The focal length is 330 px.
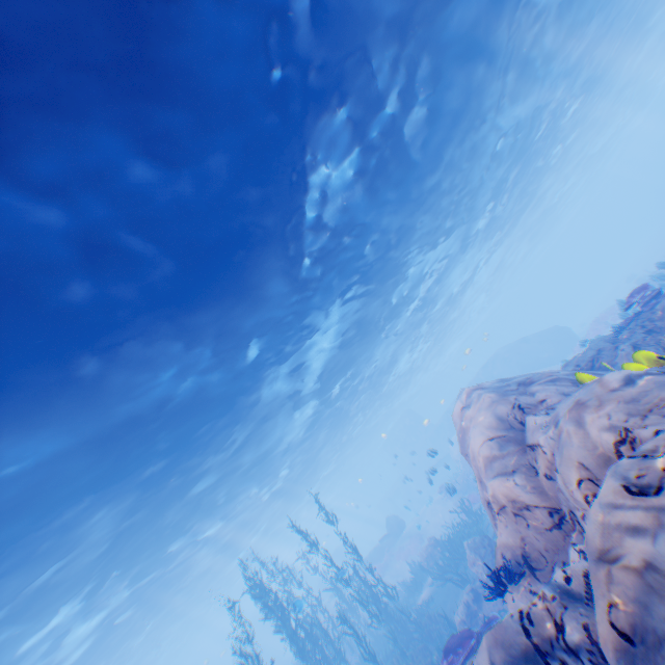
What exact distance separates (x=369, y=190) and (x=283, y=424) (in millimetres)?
14959

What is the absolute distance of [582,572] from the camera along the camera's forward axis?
3.53m

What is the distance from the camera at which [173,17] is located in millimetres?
5629

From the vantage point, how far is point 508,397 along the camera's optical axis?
7.27 metres

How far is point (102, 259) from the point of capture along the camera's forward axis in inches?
283

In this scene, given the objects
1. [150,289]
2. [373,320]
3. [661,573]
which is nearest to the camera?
[661,573]

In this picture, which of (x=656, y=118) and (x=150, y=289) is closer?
(x=150, y=289)

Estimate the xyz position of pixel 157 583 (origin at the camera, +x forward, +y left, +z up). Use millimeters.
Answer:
(22609, 11905, -17063)

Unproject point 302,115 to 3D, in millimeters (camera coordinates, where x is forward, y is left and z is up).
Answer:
(8594, 765, 5599)

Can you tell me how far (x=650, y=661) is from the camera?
82.5 inches

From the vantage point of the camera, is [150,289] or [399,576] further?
[399,576]

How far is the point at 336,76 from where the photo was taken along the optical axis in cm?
859

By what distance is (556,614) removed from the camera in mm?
3328

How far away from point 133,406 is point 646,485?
39.3ft

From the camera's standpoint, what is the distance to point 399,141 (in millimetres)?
12148

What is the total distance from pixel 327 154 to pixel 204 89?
4.20 metres

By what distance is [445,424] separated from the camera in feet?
143

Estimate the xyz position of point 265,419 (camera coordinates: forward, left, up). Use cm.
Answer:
(1880, 379, -490)

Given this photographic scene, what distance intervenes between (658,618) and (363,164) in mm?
12101

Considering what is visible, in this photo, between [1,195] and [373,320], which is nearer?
[1,195]

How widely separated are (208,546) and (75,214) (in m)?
27.5

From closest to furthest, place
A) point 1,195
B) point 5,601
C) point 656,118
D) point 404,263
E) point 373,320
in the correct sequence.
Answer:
point 1,195 → point 5,601 → point 404,263 → point 373,320 → point 656,118

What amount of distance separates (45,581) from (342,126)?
19808mm
